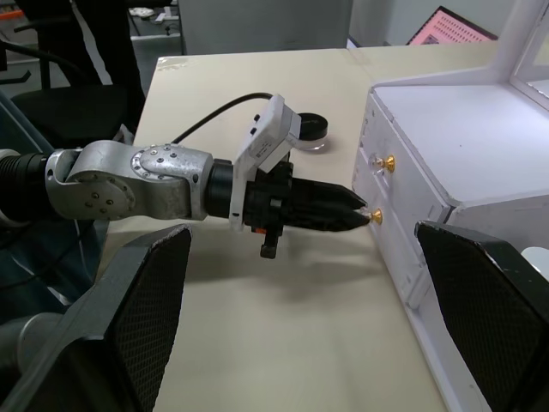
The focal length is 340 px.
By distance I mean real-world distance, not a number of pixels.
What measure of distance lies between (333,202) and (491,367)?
20.8cm

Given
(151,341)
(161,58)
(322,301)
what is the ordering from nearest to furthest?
1. (151,341)
2. (322,301)
3. (161,58)

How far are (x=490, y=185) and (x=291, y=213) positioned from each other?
0.447ft

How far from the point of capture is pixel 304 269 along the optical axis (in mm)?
301

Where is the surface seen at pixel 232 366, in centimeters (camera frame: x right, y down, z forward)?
(-3.3, 11.7, 23.9)

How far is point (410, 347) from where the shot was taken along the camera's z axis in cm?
25.1

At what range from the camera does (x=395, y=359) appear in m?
0.24

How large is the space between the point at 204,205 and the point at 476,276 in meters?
0.23

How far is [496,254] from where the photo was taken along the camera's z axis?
7.2 centimetres

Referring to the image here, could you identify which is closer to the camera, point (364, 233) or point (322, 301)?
point (322, 301)

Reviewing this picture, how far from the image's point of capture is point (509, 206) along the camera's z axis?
191mm

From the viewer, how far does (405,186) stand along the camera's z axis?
247mm

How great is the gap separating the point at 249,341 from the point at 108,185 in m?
0.16

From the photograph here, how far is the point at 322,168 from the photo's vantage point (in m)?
0.41

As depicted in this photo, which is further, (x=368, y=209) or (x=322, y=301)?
(x=368, y=209)

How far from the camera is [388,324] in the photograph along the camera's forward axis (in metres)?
0.26

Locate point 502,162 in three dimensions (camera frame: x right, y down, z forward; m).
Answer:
(0.146, -0.026, 0.217)

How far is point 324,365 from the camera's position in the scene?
0.791ft

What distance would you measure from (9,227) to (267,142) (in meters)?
0.24

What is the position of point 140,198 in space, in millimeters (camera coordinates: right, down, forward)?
(-111, -4, 271)

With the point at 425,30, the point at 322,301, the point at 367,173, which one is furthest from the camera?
the point at 425,30

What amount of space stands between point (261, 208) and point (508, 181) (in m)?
0.17

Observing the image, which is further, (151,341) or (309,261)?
(309,261)
